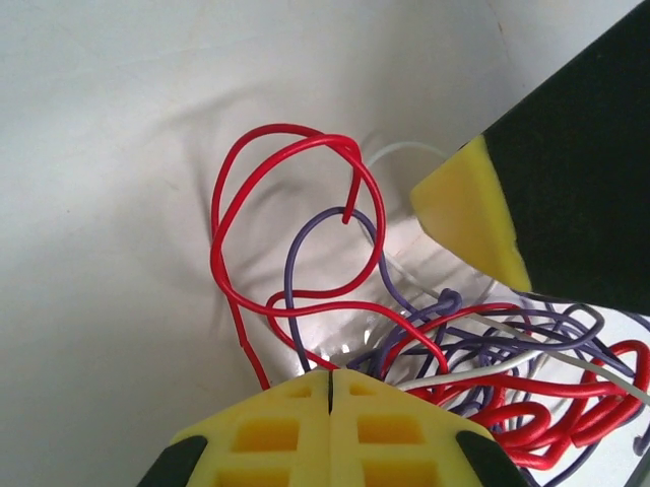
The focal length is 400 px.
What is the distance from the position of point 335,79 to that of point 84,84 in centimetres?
6.5

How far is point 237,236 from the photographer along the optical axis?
10.2 centimetres

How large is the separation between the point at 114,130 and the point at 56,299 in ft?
0.130

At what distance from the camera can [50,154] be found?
85 millimetres

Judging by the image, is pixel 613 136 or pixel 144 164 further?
pixel 144 164

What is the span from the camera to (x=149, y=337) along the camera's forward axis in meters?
0.092

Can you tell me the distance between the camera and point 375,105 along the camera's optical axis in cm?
12.2

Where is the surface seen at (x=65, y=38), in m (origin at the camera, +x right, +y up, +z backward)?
(-0.057, 0.045, -0.087)

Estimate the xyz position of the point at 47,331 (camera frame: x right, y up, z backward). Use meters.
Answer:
(-0.059, -0.019, -0.084)

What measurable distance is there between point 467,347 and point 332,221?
58mm

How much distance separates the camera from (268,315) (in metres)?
0.097

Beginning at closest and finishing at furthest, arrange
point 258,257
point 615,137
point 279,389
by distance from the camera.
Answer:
point 615,137
point 279,389
point 258,257

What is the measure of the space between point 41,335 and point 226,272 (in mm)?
41

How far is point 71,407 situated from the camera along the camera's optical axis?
0.085m

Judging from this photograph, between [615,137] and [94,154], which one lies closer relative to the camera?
[615,137]

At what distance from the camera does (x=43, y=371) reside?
0.083 meters

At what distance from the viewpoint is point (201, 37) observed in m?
0.100

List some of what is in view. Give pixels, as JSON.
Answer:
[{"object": "cables", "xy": [488, 391]}, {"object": "red cable", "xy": [295, 142]}, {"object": "purple cable", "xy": [290, 253]}]
